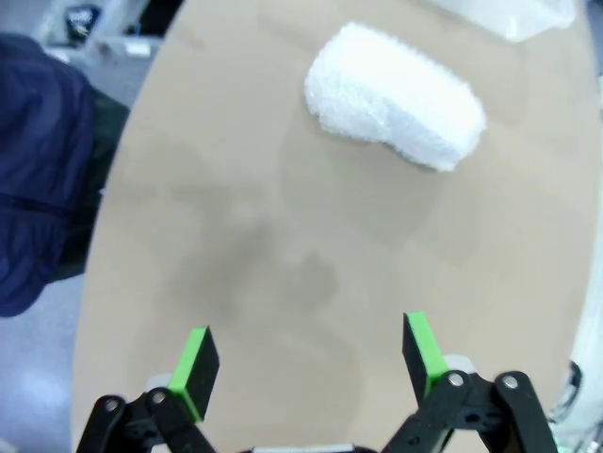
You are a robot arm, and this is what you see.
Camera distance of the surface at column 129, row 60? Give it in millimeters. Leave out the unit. 1127
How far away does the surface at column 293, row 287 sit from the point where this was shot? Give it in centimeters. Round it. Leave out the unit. 31
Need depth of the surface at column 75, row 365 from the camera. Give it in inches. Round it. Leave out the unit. 11
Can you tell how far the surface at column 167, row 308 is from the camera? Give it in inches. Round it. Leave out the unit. 11
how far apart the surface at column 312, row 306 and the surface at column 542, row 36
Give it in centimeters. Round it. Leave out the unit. 49
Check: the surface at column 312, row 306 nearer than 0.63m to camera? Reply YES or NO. YES
